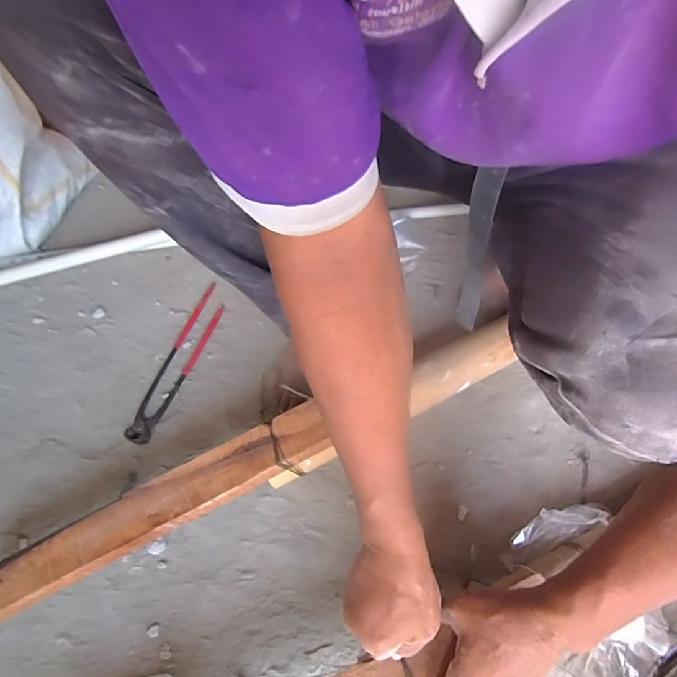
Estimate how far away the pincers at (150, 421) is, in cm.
64.6
